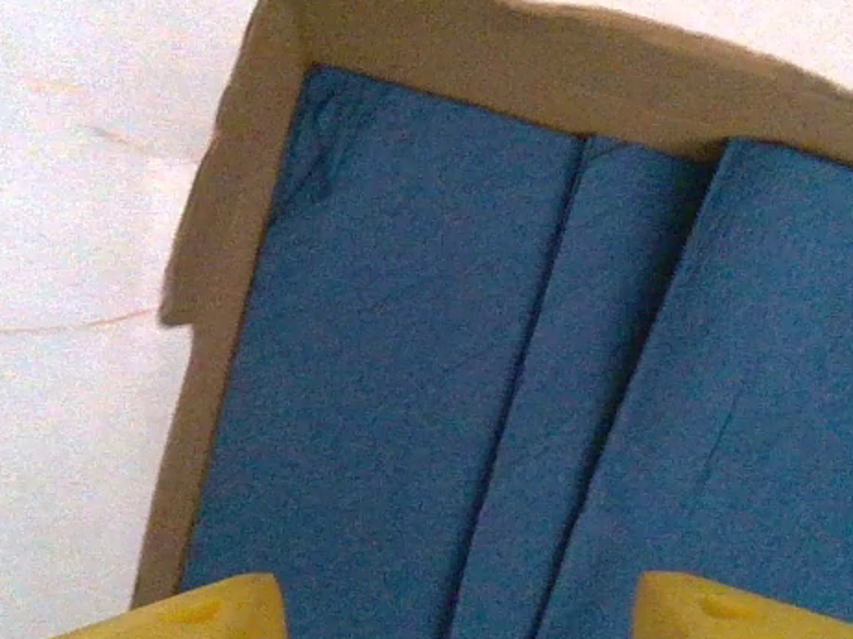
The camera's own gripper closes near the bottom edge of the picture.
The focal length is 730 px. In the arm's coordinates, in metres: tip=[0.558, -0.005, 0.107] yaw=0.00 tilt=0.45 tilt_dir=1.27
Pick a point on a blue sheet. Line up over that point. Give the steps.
Blue sheet: pixel (816, 447)
Spot straight below the gripper: (411, 486)
Gap right in the image ~ 0.100 m
Gap up in the image ~ 0.005 m
Image right, in the arm's axes = (cos(yaw), sin(yaw)) = (cos(0.00), sin(0.00)) = (1.000, 0.000)
Image up, in the arm's axes = (-sin(yaw), cos(yaw)) = (0.000, 1.000)
Move = gap right * image right + gap up * image up = 0.100 * (1.000, 0.000) + 0.005 * (0.000, 1.000) = (0.100, 0.005) m
Target = tip + move = (0.558, -0.005) + (0.100, 0.005) = (0.658, 0.000) m
Distance to move = sqrt(0.100**2 + 0.005**2) = 0.100 m
Lined up to begin with (within 0.02 m)? 0.100 >= 0.02, so no
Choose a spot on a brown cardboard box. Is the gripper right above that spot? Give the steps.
Brown cardboard box: pixel (565, 69)
Spot straight below the gripper: (411, 486)
Gap right in the image ~ 0.026 m
Gap up in the image ~ 0.083 m
Image right, in the arm's axes = (cos(yaw), sin(yaw)) = (cos(0.00), sin(0.00)) = (1.000, 0.000)
Image up, in the arm's axes = (-sin(yaw), cos(yaw)) = (0.000, 1.000)
Move = gap right * image right + gap up * image up = 0.026 * (1.000, 0.000) + 0.083 * (0.000, 1.000) = (0.026, 0.083) m
Target = tip + move = (0.558, -0.005) + (0.026, 0.083) = (0.584, 0.078) m
Distance to move = sqrt(0.026**2 + 0.083**2) = 0.087 m
Lined up (within 0.02 m)? 0.087 >= 0.02, so no
